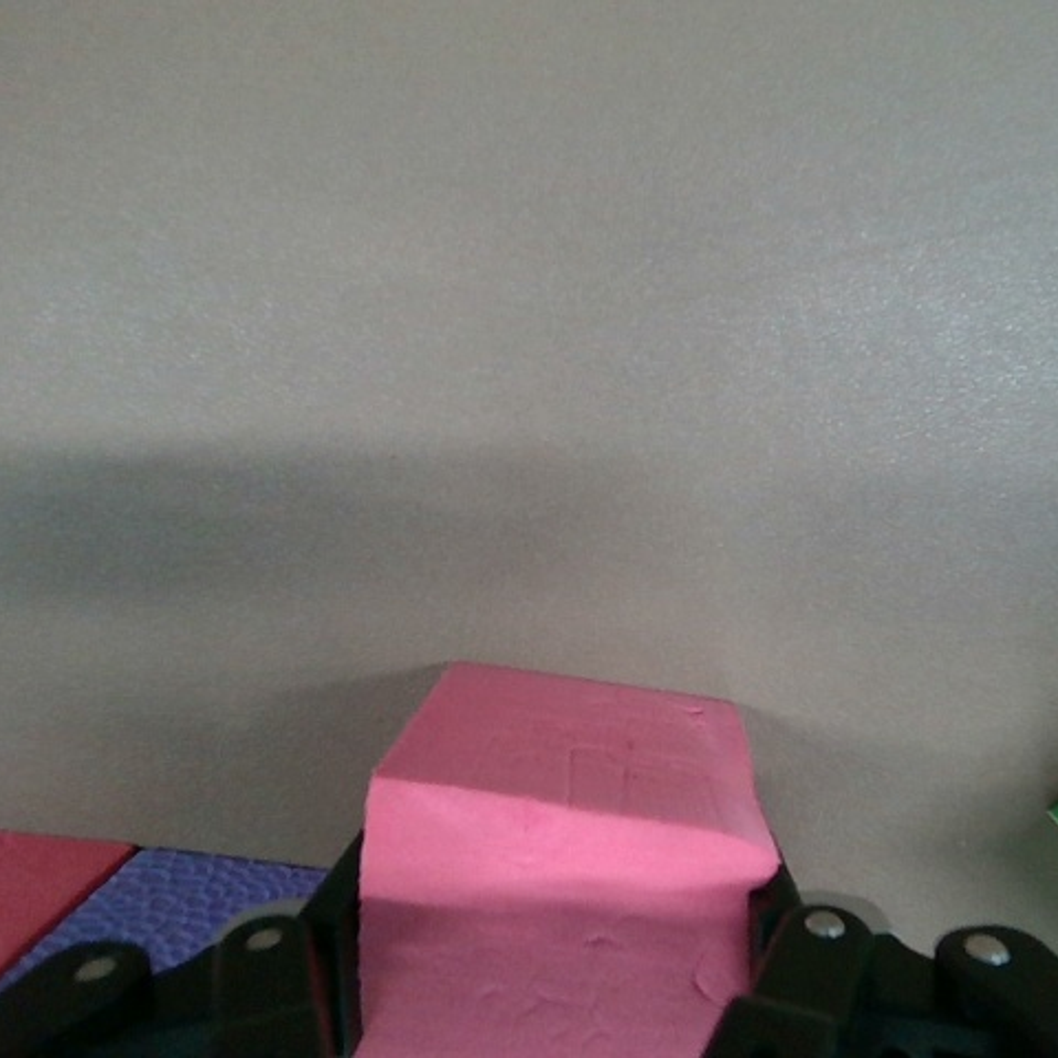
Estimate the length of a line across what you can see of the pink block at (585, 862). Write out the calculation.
True size ≈ 6.0 cm
Opposite edges: (364, 860), (777, 865)
Apparent size = sqrt((777 - 364)^2 + (865 - 860)^2) = 413 px
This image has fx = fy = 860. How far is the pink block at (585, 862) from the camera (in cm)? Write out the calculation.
Distance from the camera = focal length * true size / apparent size = 860 * 6.0 / 413 = 12.5 cm
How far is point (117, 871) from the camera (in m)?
0.176
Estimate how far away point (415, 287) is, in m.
0.169
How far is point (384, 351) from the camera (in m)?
0.170
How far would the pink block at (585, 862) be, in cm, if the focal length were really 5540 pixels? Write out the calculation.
Distance from the camera = focal length * true size / apparent size = 5540 * 6.0 / 413 = 80.5 cm
